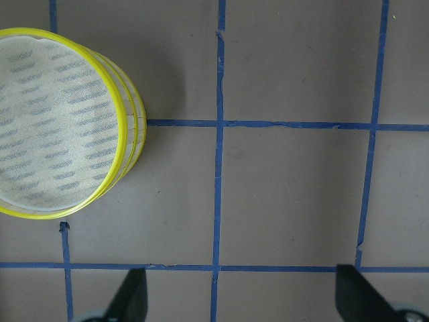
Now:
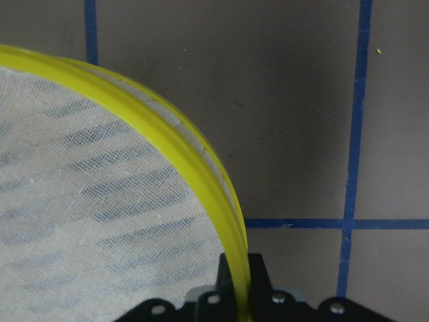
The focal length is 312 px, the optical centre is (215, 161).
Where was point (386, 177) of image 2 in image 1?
[397, 96]
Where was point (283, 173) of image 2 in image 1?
[334, 92]
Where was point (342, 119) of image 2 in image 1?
[371, 58]
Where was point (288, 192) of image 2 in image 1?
[337, 105]
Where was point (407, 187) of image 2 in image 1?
[409, 103]
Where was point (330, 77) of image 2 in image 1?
[364, 32]
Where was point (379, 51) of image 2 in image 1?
[394, 17]
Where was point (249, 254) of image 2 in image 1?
on the gripper
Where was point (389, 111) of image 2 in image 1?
[399, 54]
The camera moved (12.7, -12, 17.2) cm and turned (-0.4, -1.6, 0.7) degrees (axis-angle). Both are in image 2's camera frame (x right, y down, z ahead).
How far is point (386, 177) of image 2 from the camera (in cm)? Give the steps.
In image 1: (397, 96)
Lens distortion: small
Corrected for the turn = (397, 96) rotated by (0.4, 1.6, -0.7) degrees = (408, 90)
Shift in y = 90 - 177 = -87 px
Pixels from centre = 90 - 161 = -71 px
Depth = (focal length · move down - pixels from centre · move ahead) / shift = (312 · (-12) - (-71) · 17.2) / (-87) = (-3744 - (-1221.2)) / (-87) = -2522.8 / (-87) = 29.0 cm
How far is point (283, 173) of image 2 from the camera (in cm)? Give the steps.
In image 1: (334, 92)
Lens distortion: small
Corrected for the turn = (334, 92) rotated by (0.4, 1.6, -0.7) degrees = (343, 87)
Shift in y = 87 - 173 = -86 px
Pixels from centre = 87 - 161 = -74 px
Depth = (focal length · move down - pixels from centre · move ahead) / shift = (312 · (-12) - (-74) · 17.2) / (-86) = (-3744 - (-1272.8)) / (-86) = -2471.2 / (-86) = 28.7 cm
